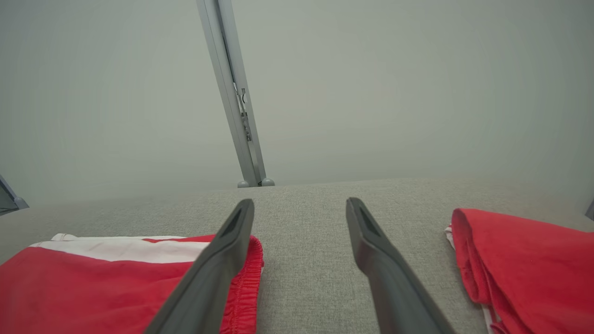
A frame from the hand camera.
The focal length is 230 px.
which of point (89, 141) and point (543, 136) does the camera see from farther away point (89, 141)
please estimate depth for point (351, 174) 26.5in
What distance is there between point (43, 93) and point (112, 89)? 9.6in
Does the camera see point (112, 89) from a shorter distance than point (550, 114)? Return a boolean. false
